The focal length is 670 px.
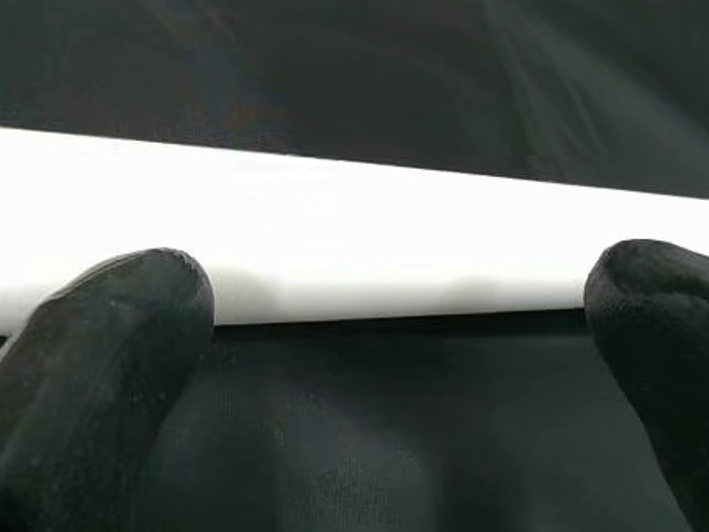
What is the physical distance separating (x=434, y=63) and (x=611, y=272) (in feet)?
0.467

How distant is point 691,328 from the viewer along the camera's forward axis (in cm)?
7.4

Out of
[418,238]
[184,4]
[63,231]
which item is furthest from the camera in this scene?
[184,4]

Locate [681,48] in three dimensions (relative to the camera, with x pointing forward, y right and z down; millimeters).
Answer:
(286, 143, -95)

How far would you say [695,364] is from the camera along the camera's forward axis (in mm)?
74

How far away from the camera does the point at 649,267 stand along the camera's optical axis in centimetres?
8.5

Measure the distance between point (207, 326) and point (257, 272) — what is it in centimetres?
2.7

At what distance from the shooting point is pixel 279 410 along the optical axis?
123 millimetres

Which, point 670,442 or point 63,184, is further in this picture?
point 63,184

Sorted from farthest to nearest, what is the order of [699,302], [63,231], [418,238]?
[418,238], [63,231], [699,302]

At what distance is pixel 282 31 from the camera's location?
198mm

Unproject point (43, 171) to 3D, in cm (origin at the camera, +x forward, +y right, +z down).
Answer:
(11.6, -5.5, -1.7)

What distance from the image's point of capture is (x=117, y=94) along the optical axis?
0.158 meters

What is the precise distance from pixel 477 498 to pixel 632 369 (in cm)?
5.1

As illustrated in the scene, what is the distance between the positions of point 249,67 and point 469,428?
112 millimetres

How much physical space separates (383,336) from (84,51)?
4.11 inches

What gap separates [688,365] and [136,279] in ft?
0.213

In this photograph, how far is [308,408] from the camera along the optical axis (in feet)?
0.411

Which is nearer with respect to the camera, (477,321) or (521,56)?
(477,321)

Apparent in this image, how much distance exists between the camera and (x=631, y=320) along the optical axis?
3.42 inches

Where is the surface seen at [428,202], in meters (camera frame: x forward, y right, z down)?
(0.148, 0.016, -0.014)

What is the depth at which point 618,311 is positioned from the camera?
0.090m

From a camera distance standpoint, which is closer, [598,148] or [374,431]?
[374,431]
